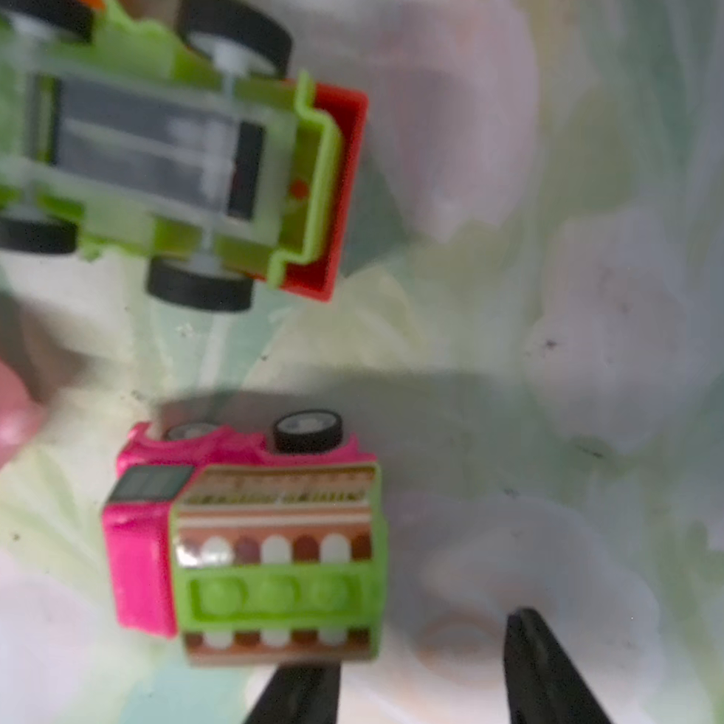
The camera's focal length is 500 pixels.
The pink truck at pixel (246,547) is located forty-one millimetres from the end effector's fingertips.
